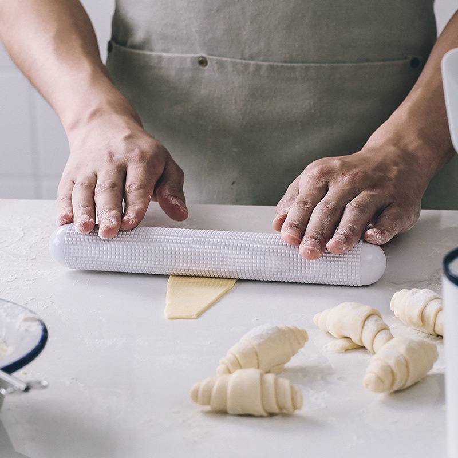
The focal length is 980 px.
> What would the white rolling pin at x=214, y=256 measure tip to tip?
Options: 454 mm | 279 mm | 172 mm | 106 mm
279 mm
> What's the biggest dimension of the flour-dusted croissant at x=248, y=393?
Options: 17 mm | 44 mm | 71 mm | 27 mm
71 mm
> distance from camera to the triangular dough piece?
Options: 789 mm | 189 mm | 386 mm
789 mm
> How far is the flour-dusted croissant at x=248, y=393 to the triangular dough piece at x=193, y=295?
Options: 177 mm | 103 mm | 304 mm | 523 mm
177 mm
